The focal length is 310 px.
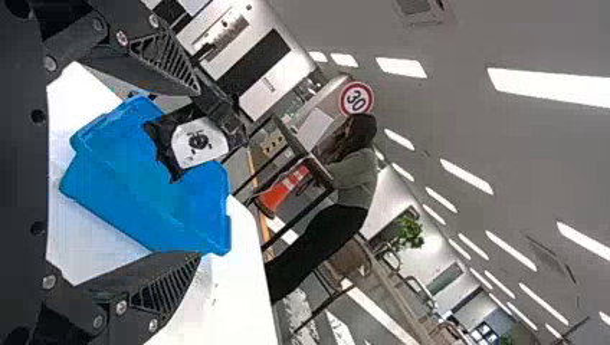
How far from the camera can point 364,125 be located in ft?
7.151

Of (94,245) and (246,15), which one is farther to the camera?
(246,15)

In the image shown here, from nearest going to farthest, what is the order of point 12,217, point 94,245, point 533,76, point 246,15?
point 12,217
point 94,245
point 533,76
point 246,15

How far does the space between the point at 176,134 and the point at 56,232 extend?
0.518 ft

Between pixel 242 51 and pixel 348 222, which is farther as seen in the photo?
pixel 242 51

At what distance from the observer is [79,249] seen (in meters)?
0.328

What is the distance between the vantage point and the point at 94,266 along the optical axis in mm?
329

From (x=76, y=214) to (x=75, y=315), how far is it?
33.2 centimetres

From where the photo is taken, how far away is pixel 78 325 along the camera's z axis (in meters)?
0.093

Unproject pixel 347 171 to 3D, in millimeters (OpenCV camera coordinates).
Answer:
(246, 3, 2024)

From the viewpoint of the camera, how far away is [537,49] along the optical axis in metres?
2.346

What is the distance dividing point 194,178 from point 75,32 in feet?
1.859

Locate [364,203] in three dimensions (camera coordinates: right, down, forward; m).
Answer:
(0.364, 0.212, 2.059)

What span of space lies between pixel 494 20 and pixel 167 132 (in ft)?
9.532

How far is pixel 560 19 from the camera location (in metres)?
2.055

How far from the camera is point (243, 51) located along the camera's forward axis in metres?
6.412

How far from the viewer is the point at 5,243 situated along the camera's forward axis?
0.072m

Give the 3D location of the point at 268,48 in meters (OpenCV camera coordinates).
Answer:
(-0.854, -2.570, 6.493)

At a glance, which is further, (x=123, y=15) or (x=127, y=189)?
(x=127, y=189)

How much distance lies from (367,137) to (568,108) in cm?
173.2

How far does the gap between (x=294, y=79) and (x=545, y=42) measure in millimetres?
5095

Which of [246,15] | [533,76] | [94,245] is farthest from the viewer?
[246,15]

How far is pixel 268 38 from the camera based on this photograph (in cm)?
650.4
